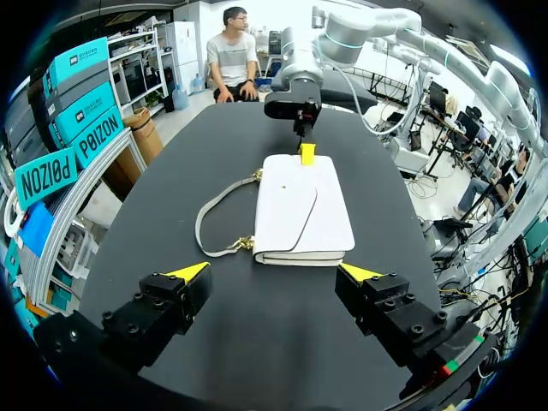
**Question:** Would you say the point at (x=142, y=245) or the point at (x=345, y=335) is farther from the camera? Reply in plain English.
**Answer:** That would be the point at (x=142, y=245).

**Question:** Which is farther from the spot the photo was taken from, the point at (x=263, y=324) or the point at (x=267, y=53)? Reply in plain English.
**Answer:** That's the point at (x=267, y=53).

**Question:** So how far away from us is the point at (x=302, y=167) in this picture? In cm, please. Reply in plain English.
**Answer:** It's roughly 32.1 cm from the lens.

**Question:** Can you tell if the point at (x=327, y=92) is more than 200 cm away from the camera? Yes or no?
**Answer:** no

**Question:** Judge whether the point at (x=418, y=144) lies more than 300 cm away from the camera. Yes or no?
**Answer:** no

